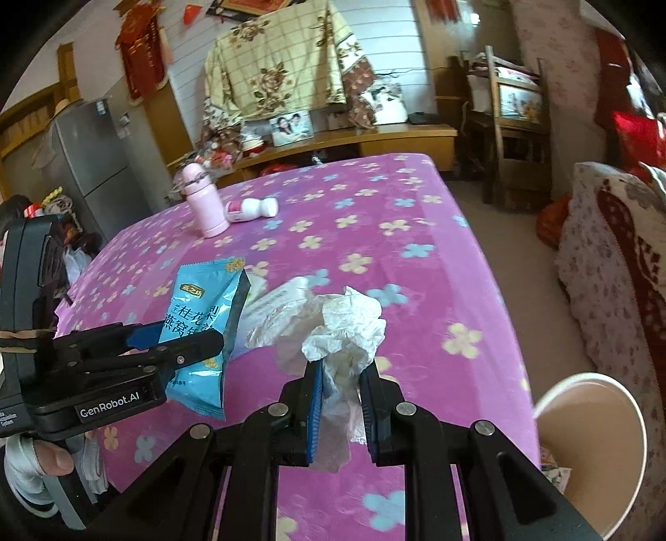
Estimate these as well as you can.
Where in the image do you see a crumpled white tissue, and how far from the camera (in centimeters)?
350,329, 12cm

